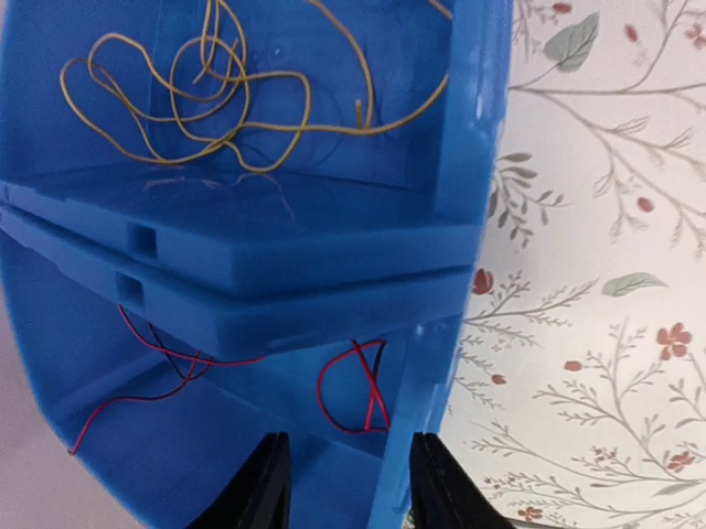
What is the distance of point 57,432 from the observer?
171 mm

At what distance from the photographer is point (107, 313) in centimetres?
22.6

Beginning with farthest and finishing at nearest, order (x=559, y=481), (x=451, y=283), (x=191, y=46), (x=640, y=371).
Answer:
1. (x=191, y=46)
2. (x=559, y=481)
3. (x=640, y=371)
4. (x=451, y=283)

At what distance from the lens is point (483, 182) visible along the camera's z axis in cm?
9.8

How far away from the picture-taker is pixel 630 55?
107 mm

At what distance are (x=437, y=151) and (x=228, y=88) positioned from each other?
0.394 feet

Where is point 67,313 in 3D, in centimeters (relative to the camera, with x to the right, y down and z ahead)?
(-18.3, 3.5, 19.5)

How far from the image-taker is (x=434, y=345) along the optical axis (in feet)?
0.361

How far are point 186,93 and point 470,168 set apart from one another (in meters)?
0.184

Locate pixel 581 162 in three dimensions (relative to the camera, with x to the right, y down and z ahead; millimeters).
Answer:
(93, -39, 128)

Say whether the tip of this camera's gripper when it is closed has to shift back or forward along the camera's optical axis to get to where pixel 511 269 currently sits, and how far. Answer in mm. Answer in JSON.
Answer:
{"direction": "forward", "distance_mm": 58}

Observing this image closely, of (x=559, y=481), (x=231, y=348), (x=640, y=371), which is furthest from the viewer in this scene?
(x=559, y=481)

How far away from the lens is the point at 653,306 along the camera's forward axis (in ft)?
0.410

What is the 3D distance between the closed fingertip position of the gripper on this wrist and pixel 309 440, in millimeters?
133

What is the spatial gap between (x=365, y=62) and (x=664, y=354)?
0.624 ft

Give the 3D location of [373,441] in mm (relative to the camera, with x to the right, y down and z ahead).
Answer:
(14, 104, 199)

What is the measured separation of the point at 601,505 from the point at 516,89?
0.736 ft

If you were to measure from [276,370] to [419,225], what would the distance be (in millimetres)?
158

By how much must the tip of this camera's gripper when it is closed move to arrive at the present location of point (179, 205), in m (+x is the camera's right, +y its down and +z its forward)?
(-0.048, -0.067, 0.003)

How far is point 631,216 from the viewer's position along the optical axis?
0.405 ft

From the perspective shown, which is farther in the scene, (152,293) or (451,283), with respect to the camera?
(451,283)

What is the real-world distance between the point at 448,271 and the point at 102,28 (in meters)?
0.239

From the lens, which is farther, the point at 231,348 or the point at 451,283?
the point at 451,283

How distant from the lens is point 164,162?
0.212 m

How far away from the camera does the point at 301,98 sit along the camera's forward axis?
17.0 cm

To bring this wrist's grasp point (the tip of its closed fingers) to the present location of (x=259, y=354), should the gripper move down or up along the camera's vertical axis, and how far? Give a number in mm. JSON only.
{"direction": "up", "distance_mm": 33}

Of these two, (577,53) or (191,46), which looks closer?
(577,53)
